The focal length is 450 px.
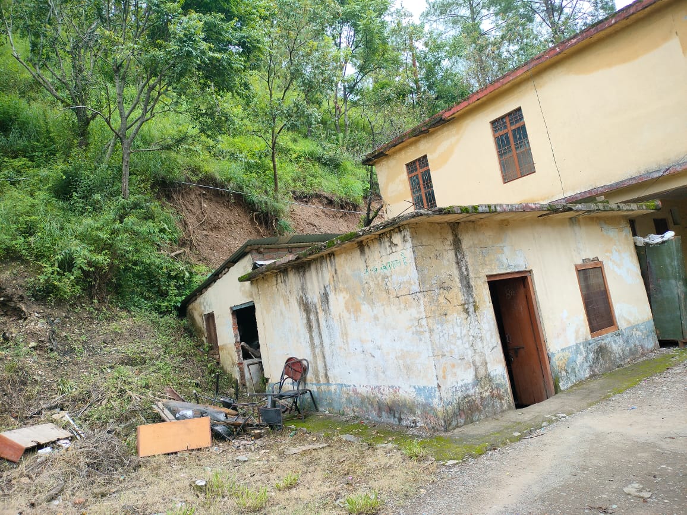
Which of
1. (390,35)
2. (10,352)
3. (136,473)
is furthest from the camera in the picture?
(390,35)

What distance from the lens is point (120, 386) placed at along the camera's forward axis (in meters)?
7.65

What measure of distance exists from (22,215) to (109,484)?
8064mm

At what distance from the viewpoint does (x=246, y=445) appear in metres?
6.50

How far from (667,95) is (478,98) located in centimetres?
411

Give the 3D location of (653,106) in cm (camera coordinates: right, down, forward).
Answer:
(622, -303, 895)

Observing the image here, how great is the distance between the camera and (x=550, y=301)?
6.83 metres

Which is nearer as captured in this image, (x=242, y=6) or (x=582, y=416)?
(x=582, y=416)

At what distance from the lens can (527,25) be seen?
881 inches

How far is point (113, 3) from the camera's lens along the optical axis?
12.6 metres

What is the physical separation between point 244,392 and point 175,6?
949 centimetres

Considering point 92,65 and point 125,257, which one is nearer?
point 125,257

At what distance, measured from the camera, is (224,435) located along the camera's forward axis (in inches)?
264

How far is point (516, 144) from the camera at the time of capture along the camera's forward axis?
37.2 feet

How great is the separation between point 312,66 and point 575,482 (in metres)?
15.5

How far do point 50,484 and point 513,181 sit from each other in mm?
10939

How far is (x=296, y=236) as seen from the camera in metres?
9.43

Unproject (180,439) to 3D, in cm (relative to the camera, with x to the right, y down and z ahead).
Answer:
(-226, 252, 618)

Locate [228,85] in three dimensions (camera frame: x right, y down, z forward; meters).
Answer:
(-3.23, -4.83, 12.53)

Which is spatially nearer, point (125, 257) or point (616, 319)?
point (616, 319)

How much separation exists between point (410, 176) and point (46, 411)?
35.8 ft

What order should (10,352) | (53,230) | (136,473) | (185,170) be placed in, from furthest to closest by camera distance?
1. (185,170)
2. (53,230)
3. (10,352)
4. (136,473)

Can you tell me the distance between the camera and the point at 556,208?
645 cm
